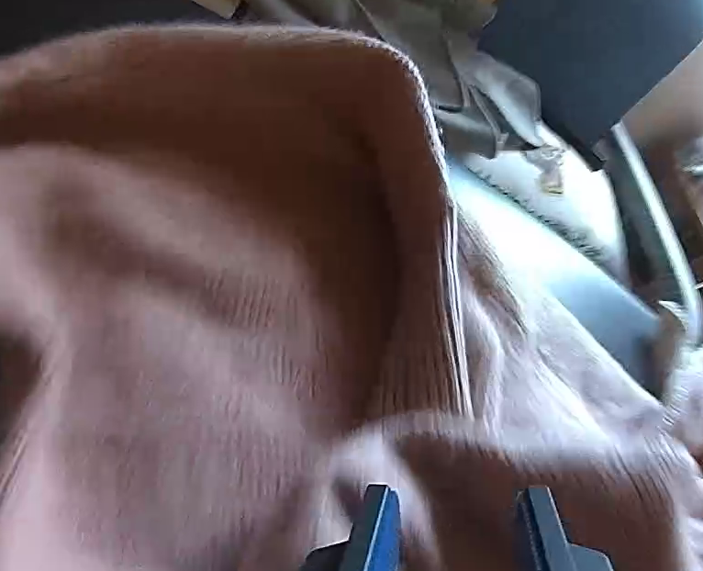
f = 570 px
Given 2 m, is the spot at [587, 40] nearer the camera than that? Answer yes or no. Yes.
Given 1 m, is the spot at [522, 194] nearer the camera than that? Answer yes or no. Yes.
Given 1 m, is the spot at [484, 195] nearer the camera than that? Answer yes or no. Yes.
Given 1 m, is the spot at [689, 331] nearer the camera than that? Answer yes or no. Yes.
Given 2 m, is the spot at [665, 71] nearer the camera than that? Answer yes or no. Yes.
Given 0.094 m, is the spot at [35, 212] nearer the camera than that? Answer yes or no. No.
